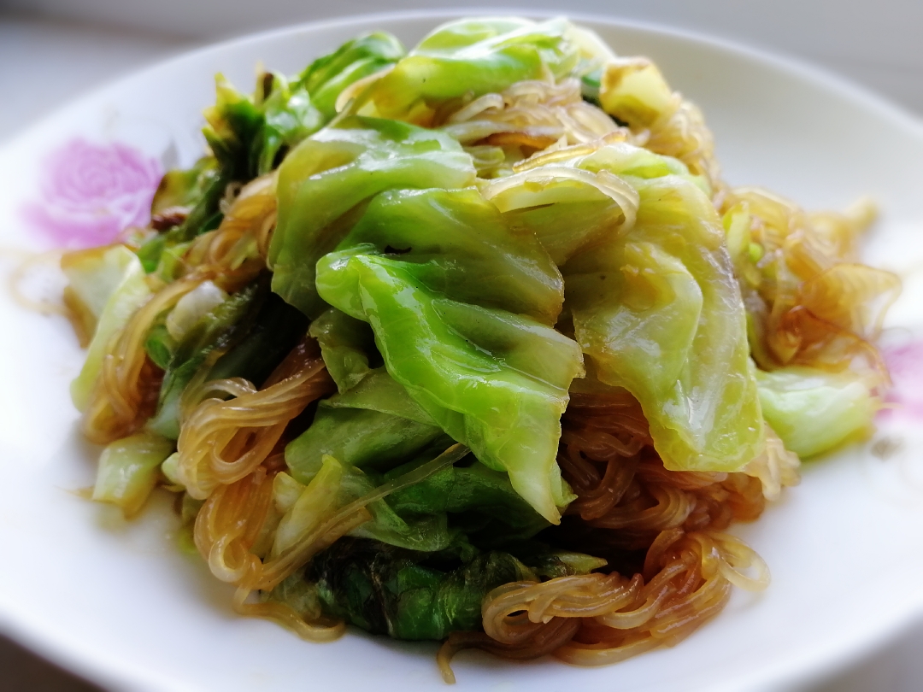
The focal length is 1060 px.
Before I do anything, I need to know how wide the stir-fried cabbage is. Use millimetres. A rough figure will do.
Around 160 millimeters across.
